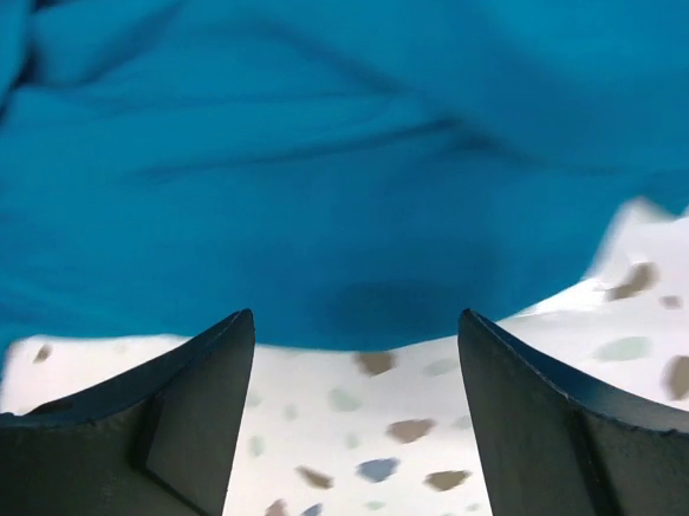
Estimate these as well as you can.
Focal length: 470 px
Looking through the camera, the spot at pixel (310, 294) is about 7.7 inches away.
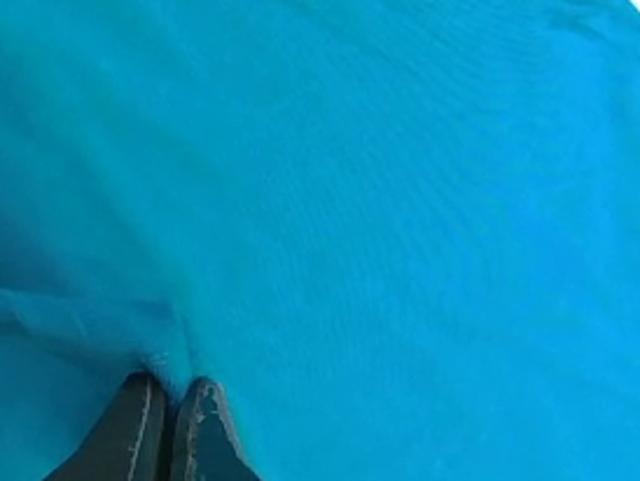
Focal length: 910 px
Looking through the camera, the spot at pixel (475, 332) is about 11.4 inches away.
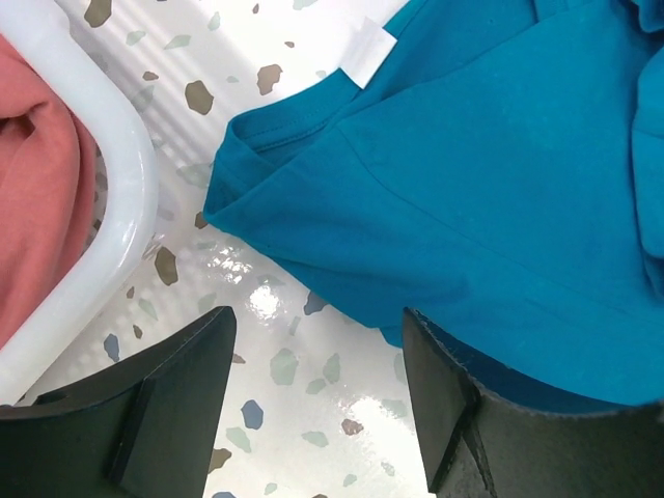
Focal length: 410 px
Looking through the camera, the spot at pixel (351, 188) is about 7.5 inches away.
